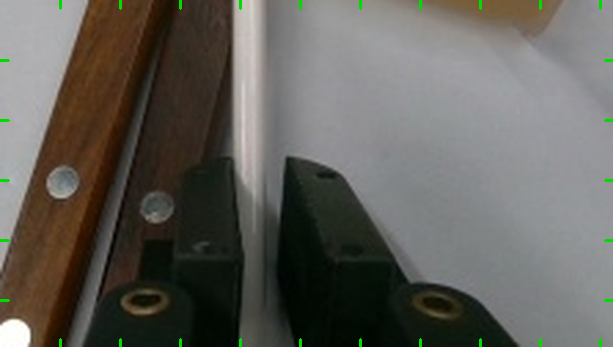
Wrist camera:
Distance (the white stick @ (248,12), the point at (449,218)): 2.1 inches
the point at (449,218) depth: 4.6 inches
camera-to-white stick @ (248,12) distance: 4.4 inches
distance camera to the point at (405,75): 5.0 inches
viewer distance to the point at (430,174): 4.7 inches
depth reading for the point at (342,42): 5.1 inches
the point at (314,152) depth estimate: 4.5 inches
